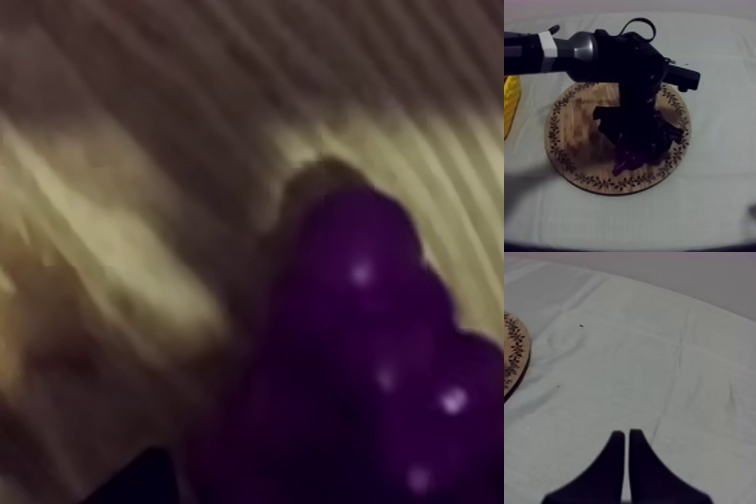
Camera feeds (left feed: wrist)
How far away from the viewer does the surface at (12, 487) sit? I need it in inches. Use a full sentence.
Relative to the camera, the surface at (12, 487) sits at a depth of 7 inches.

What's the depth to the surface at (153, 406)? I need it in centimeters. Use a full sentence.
From where the picture was taken, the surface at (153, 406) is about 15 centimeters away.

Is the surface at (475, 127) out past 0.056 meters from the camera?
Yes.

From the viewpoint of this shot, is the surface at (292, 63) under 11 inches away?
Yes.

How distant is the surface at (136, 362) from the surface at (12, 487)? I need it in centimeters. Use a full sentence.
The distance from the surface at (12, 487) to the surface at (136, 362) is 7 centimeters.

